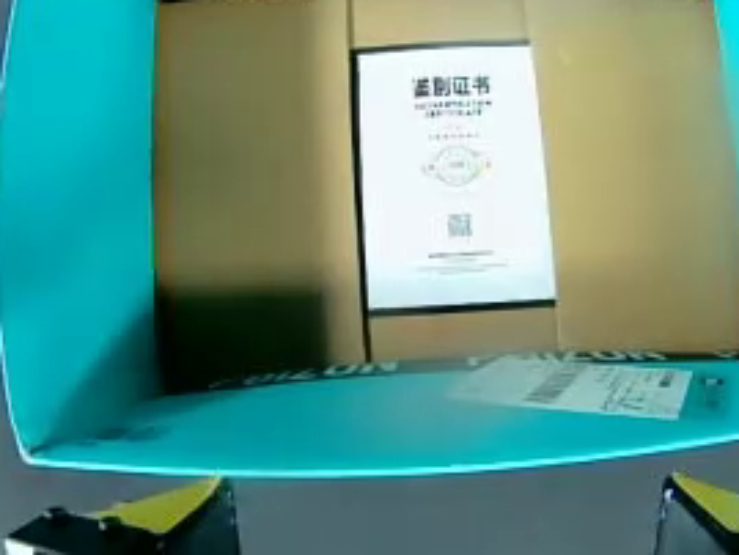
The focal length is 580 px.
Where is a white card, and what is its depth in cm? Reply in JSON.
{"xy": [454, 174], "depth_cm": 34.8}
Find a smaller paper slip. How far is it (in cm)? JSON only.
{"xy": [545, 386], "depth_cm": 26.8}
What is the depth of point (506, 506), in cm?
35.1
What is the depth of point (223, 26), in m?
0.341
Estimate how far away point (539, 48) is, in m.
0.345
